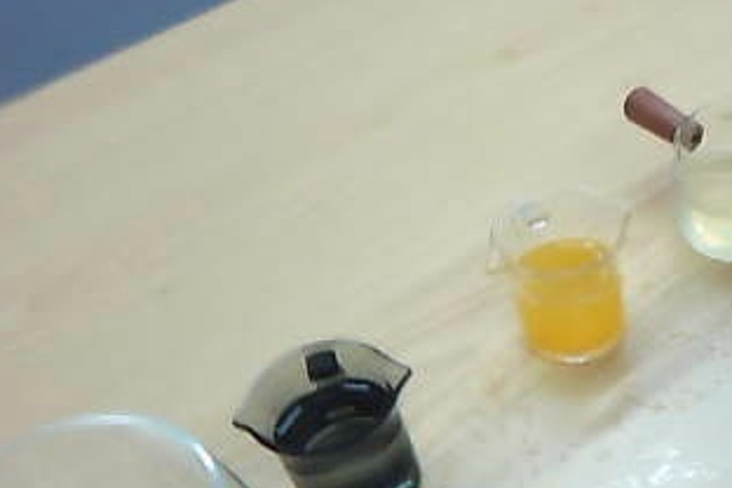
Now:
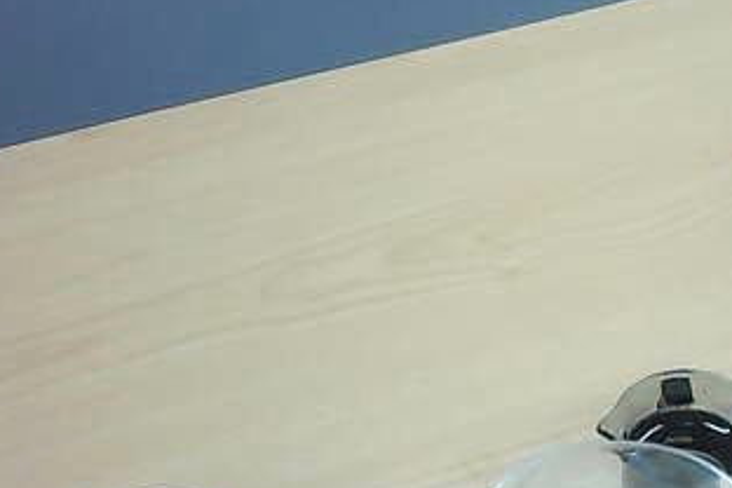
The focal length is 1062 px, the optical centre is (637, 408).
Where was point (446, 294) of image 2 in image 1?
[97, 326]
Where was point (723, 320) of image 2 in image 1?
[387, 284]
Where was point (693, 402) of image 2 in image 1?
[341, 372]
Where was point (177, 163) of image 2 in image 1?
out of view
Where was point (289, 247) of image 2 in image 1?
out of view
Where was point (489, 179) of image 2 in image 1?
[129, 199]
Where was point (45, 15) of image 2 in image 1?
out of view
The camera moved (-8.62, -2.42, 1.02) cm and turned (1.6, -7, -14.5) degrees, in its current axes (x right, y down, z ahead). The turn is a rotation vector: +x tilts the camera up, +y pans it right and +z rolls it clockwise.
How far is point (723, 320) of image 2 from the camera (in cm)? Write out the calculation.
Match in image 1: (387, 284)
Lens distortion: small
With the camera's turn undone = (387, 284) rotated by (-1.6, 7, 14.5) degrees = (554, 275)
Disparity in x = 554 − 723 = -169 px
Pixels from centre = 554 − 637 = -83 px
Depth = (focal length × move right − pixels from centre × move ahead) ÷ disparity = (1062 × (-8.62) − (-83) × 1.02) ÷ (-169) = (-9154.44 − (-84.66)) ÷ (-169) = -9069.78 ÷ (-169) = 53.7 cm
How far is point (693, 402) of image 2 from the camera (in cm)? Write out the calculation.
Match in image 1: (341, 372)
Lens distortion: small
With the camera's turn undone = (341, 372) rotated by (-1.6, 7, 14.5) degrees = (490, 347)
Disparity in x = 490 − 693 = -203 px
Pixels from centre = 490 − 637 = -147 px
Depth = (focal length × move right − pixels from centre × move ahead) ÷ disparity = (1062 × (-8.62) − (-147) × 1.02) ÷ (-203) = (-9154.44 − (-149.94)) ÷ (-203) = -9004.5 ÷ (-203) = 44.4 cm
